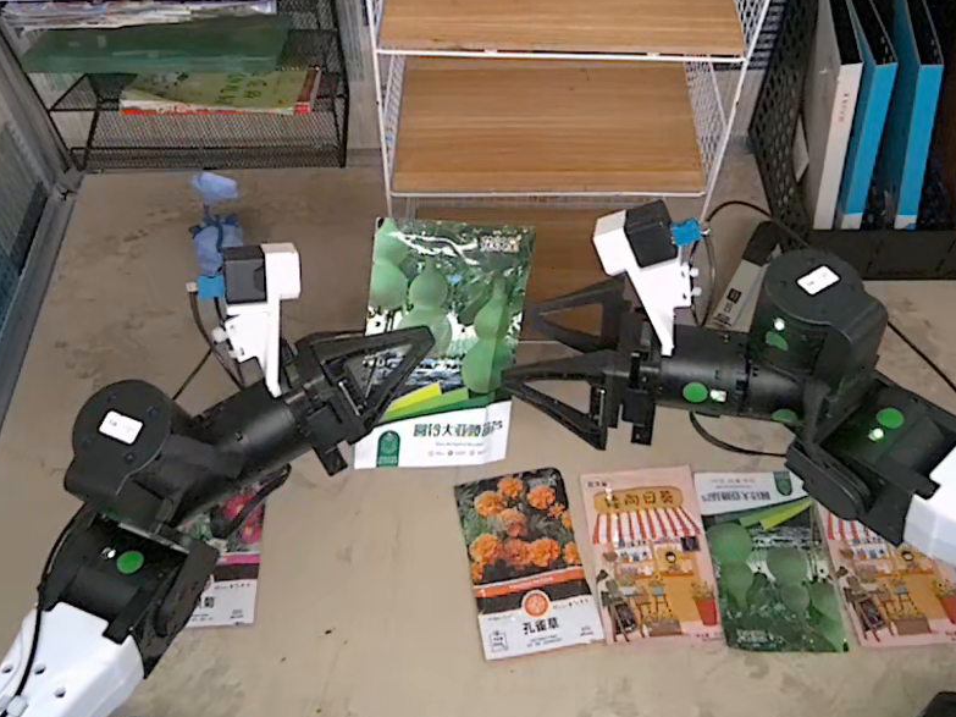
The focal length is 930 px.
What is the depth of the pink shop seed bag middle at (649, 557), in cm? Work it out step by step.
Opposite edges: (590, 564), (708, 550)
True span: about 11.5 cm
Span in pixels = sqrt((708 - 590)^2 + (564 - 550)^2) = 119 px
Depth = focal length * true span / span in pixels = 930 * 11.5 / 119 = 89.9 cm
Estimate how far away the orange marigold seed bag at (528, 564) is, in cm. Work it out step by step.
Opposite edges: (469, 576), (586, 552)
True span: about 11.5 cm
Span in pixels = sqrt((586 - 469)^2 + (576 - 552)^2) = 119 px
Depth = focal length * true span / span in pixels = 930 * 11.5 / 119 = 89.9 cm
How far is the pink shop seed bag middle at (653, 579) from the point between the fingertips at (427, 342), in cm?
40.4
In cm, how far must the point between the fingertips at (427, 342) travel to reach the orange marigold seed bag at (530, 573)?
35.8
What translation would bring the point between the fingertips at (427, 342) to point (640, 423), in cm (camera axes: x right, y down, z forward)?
13.8, 4.7, -4.2
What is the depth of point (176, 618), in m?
0.554
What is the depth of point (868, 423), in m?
0.564
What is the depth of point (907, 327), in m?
1.061
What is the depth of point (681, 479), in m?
0.947
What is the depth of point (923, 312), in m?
1.072
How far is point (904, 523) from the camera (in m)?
0.536
